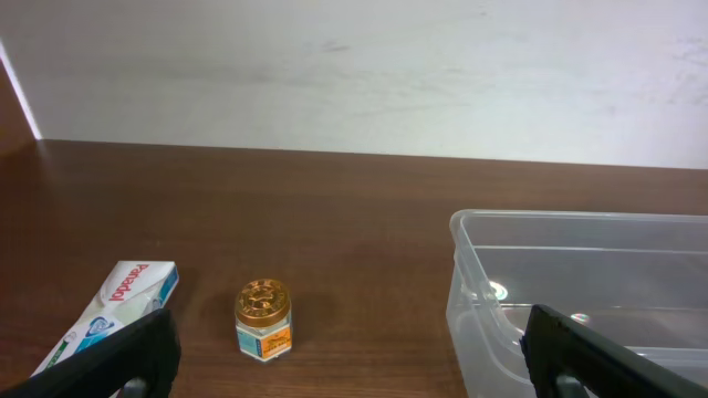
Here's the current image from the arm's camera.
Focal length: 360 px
Input: In a top-bottom mirrored copy of this photo, which side shows the container located at <613, 266>, left or right?
Output: Right
Input: Suppose you stand behind the camera facing the same way. Which shoulder, right or left, is the box located at <134, 293> closer to?
Output: Left
Input: Which half, bottom or top, does the box located at <134, 293> occupy after the frame is given a three-quarter turn clockwise?
Output: Bottom
